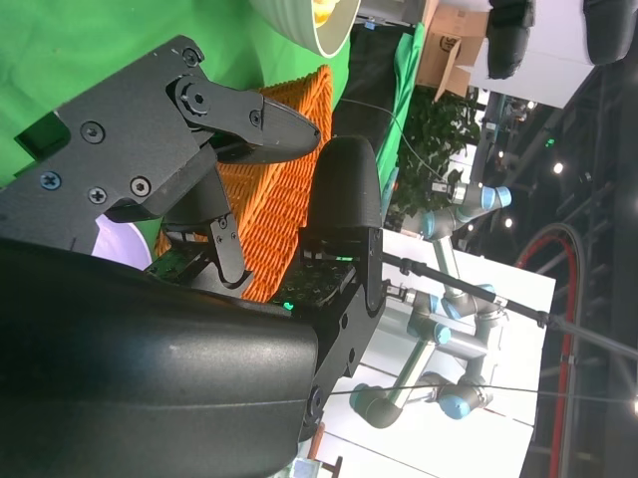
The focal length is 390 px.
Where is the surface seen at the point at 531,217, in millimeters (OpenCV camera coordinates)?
(2787, -272, 5173)

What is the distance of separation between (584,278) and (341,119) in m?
3.636

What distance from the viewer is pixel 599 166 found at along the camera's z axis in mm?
3810

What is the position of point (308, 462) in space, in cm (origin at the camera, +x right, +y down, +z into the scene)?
(-3.4, 49.1, 83.9)

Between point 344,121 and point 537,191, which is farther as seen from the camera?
point 537,191

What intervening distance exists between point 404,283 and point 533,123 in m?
4.411

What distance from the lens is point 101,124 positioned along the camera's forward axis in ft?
0.283

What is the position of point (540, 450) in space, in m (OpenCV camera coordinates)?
(1.845, 1.815, 3.265)

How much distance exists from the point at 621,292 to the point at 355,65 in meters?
3.182

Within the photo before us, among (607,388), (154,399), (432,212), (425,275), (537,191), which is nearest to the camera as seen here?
(154,399)

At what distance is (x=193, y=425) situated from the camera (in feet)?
0.236

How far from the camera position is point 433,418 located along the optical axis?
173.2cm

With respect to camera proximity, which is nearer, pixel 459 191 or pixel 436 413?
pixel 459 191

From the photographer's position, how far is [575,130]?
14.639 feet

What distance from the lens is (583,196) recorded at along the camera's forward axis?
4078 mm

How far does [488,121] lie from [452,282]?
5285 mm

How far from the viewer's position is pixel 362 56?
1.154m

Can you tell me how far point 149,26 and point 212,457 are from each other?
261 millimetres

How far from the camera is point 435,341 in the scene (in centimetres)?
142.3

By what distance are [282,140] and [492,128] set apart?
6025 mm

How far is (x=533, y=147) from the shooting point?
16.601 feet

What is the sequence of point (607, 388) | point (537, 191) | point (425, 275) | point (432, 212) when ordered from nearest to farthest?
1. point (425, 275)
2. point (432, 212)
3. point (607, 388)
4. point (537, 191)

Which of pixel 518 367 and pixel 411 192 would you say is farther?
pixel 411 192
